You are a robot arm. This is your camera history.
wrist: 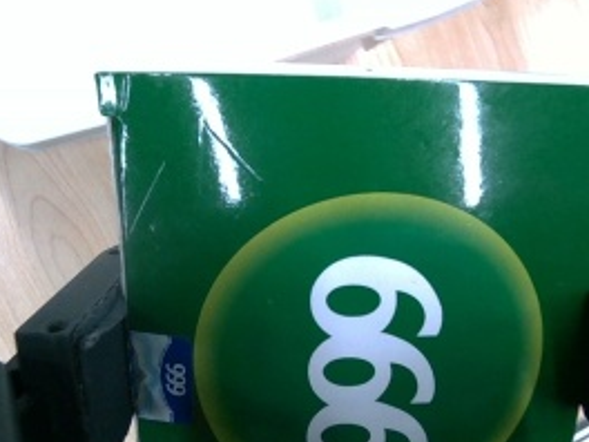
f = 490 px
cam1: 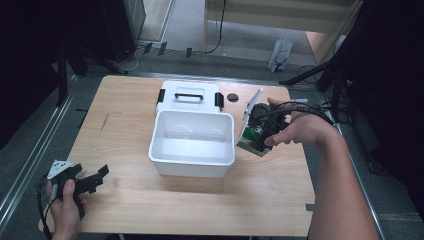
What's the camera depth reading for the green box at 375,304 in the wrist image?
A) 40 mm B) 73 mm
B

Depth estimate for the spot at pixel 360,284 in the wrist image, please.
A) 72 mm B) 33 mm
A

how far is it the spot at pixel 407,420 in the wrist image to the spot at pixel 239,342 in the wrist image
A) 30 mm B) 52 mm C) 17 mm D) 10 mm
A

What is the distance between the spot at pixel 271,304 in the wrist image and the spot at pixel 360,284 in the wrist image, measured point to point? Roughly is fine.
14 mm

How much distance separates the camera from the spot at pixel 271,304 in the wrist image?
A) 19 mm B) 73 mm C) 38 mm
B

